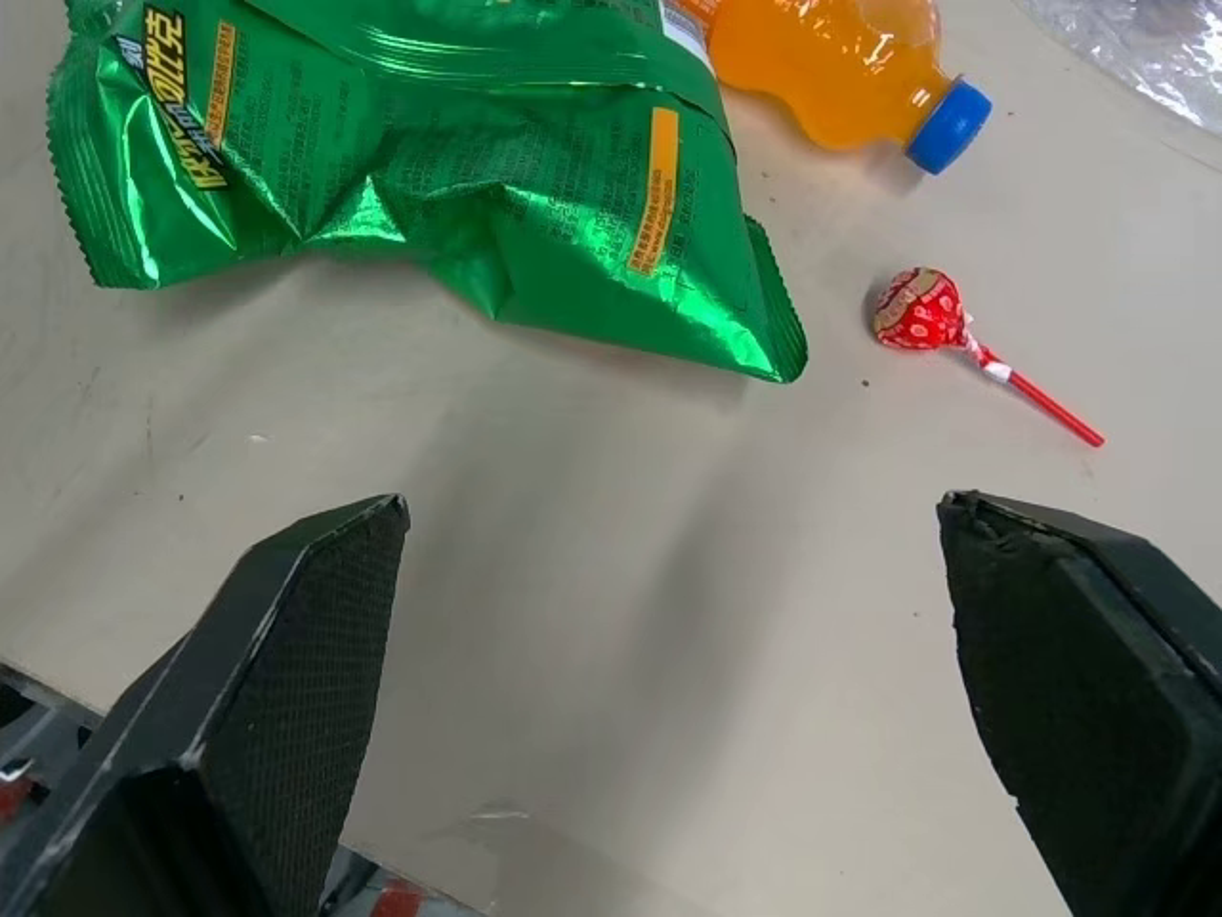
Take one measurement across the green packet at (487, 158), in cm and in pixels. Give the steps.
Real size ≈ 15.0 cm
Edge pixels: (48, 96), (738, 194)
Size in the image = √((738 − 48)² + (194 − 96)²) = 697 px
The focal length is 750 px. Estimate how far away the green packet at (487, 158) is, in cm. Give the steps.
Depth = focal length × real size ÷ size in the image = 750 × 15.0 ÷ 697 = 16.1 cm
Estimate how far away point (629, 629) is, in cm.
18.5
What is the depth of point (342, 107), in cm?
16.6
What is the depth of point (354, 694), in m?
0.08
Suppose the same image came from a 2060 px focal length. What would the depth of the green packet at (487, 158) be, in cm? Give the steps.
Depth = focal length × real size ÷ size in the image = 2060 × 15.0 ÷ 697 = 44.3 cm
